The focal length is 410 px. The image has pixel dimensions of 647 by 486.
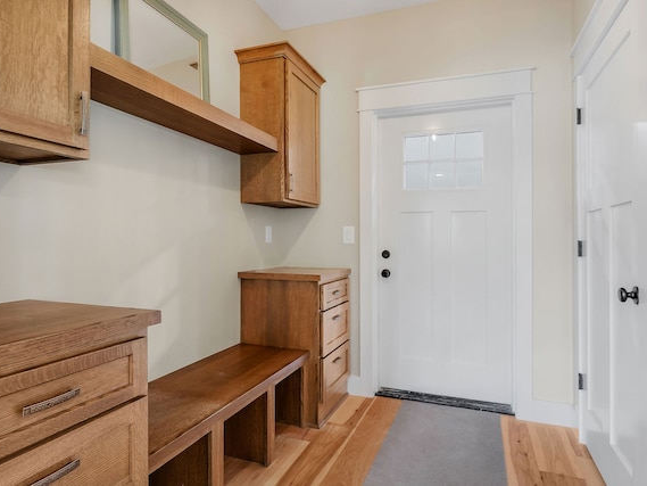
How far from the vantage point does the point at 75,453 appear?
941mm

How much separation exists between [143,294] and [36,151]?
0.83m

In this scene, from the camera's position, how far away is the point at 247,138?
2.14 metres

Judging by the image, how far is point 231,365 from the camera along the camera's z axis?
2066 mm

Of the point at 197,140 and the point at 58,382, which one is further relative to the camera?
the point at 197,140

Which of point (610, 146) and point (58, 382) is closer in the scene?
point (58, 382)

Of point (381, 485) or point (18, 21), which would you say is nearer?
point (18, 21)

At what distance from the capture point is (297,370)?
7.69ft

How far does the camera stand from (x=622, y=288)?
1604 mm

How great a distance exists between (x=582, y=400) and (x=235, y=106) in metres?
2.58

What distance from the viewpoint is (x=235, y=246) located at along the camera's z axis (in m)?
2.51

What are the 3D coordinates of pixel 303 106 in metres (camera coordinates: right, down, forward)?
(-0.14, -0.90, 2.71)

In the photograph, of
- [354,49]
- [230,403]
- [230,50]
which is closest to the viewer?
[230,403]

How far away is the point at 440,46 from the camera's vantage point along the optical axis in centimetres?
276

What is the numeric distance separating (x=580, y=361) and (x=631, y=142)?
128 centimetres

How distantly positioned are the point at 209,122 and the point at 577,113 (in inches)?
78.0

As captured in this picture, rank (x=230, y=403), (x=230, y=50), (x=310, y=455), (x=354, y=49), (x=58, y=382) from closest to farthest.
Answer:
(x=58, y=382) → (x=230, y=403) → (x=310, y=455) → (x=230, y=50) → (x=354, y=49)

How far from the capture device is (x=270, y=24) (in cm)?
295

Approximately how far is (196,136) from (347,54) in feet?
4.74

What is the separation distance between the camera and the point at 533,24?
2562 millimetres

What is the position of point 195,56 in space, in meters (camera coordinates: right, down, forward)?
(-0.67, -0.97, 2.13)

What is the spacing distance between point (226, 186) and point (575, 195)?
2.00 meters

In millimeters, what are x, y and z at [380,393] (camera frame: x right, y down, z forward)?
(398, 1056, 2917)
